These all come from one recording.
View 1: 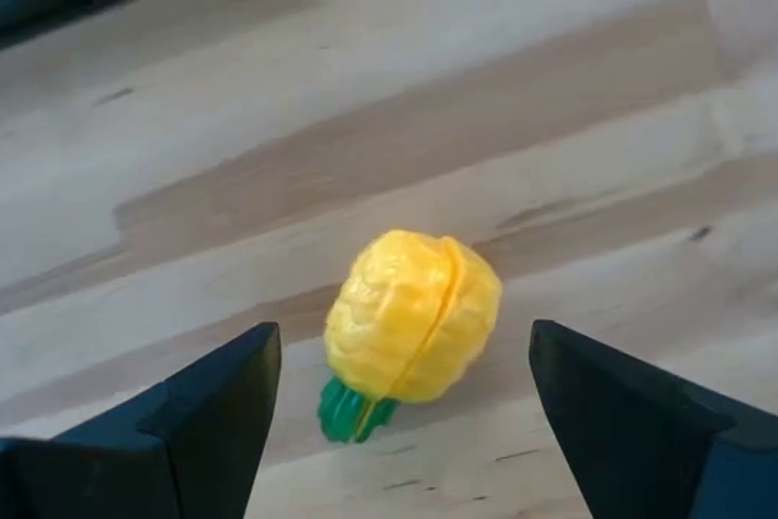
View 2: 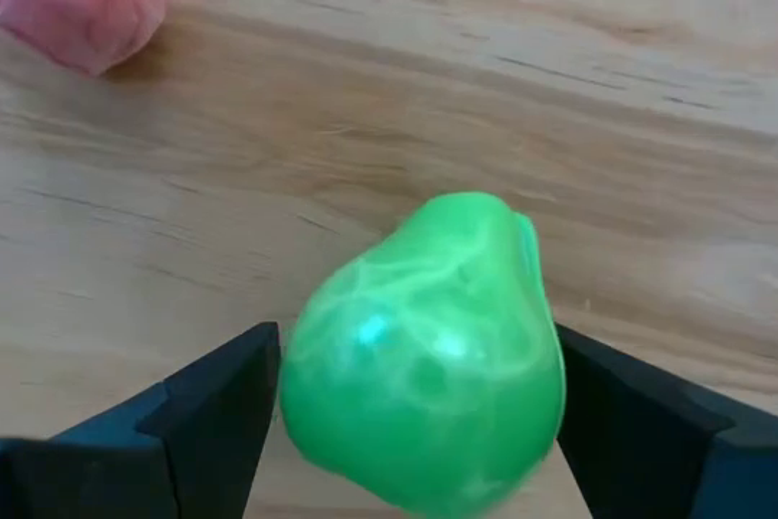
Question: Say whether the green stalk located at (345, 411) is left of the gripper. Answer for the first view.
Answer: yep

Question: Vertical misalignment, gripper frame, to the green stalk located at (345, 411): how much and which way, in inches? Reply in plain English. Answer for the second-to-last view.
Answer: 1.7 inches down in the tool frame.

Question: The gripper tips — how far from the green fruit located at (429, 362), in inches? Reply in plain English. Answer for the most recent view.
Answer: Distance is 1.5 inches.

